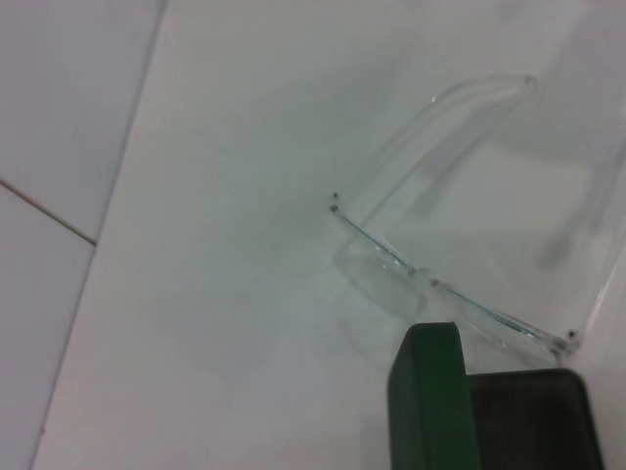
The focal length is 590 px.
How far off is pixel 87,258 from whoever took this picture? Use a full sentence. Measured from the camera, pixel 87,258 is 17.6 inches away.
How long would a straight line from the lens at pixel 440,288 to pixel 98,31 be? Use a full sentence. The lens at pixel 440,288 and pixel 98,31 sit about 14.3 inches from each other.
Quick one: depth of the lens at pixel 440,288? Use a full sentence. The camera sees the lens at pixel 440,288 at a depth of 12.3 inches.
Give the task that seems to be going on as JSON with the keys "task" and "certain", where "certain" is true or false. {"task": "reaching for or picking up a pair of clear glasses from a white surface", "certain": false}
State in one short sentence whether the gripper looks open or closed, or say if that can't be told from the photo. It can't be told for sure, because only part of the gripper seems to be in view at the bottom edge.
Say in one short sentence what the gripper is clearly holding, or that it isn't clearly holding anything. The gripper isn't clearly holding anything.
